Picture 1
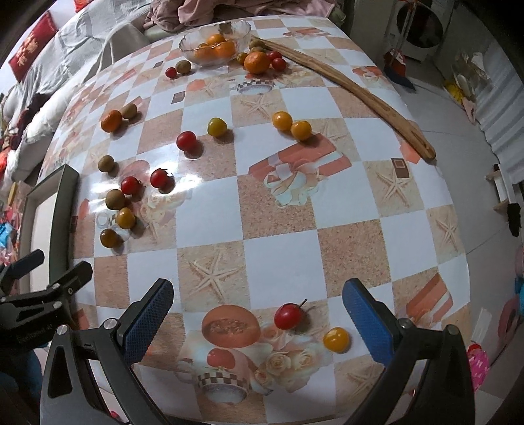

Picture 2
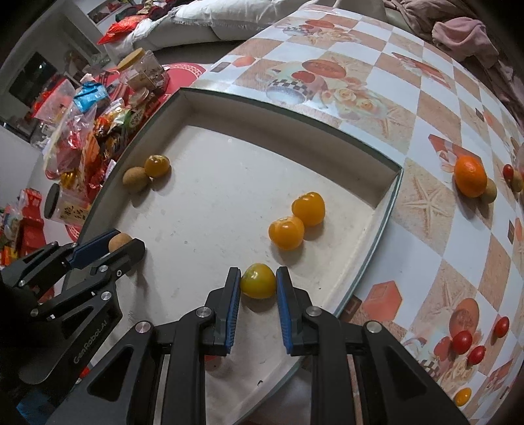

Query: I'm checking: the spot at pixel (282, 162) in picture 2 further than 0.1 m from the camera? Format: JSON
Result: {"value": true}
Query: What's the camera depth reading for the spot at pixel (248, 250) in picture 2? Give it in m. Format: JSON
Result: {"value_m": 0.140}
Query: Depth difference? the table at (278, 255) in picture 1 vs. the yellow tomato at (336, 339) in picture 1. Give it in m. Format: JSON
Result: {"value_m": 0.039}
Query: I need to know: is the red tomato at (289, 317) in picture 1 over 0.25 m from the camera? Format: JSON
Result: {"value": false}
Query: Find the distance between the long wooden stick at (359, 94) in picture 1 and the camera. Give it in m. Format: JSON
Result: {"value_m": 0.200}
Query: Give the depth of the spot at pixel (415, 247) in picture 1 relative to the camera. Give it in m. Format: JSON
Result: {"value_m": 0.157}
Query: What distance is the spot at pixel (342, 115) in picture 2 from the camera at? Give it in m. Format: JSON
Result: {"value_m": 0.154}
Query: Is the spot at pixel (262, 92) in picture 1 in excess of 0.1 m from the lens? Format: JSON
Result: {"value": true}
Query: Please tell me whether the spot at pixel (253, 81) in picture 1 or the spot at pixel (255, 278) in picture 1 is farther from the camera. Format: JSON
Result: {"value": "spot at pixel (253, 81) in picture 1"}
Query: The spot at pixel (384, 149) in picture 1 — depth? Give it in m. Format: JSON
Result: {"value_m": 0.187}
